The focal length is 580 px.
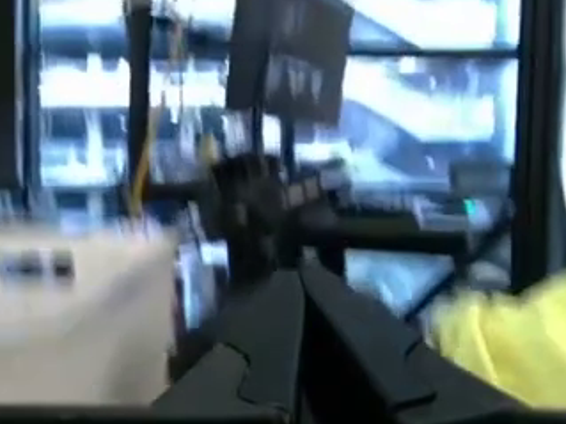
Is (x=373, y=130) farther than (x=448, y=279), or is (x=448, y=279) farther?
(x=373, y=130)

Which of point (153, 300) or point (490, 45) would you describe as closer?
point (153, 300)

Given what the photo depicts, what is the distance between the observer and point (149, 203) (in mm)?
1217

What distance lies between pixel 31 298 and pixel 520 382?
448mm

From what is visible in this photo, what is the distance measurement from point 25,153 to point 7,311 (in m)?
3.04

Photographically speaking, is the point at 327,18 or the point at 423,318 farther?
the point at 327,18

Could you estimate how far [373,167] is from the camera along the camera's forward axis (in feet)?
11.82

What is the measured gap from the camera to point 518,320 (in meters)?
0.37

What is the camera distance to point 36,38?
3.32 m

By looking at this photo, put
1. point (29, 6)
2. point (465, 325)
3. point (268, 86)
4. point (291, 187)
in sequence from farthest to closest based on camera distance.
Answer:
point (29, 6), point (268, 86), point (291, 187), point (465, 325)

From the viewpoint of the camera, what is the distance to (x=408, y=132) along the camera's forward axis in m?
3.58

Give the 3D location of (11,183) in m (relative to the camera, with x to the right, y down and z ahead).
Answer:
(-1.621, -0.168, 3.281)

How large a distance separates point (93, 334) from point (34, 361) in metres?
0.07

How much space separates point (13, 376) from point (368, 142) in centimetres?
346.5

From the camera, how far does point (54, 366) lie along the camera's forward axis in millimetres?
231

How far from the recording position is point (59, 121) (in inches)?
133.19

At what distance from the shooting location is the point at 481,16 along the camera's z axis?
3483 millimetres

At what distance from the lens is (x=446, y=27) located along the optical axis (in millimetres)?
3492

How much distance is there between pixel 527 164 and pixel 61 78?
10.399ft

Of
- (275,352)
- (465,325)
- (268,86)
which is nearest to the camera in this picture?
(275,352)

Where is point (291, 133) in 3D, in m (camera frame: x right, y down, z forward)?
(0.019, -0.197, 1.453)

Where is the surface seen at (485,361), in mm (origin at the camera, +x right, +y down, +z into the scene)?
(121, 90, 359)

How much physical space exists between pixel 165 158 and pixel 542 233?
2.702ft
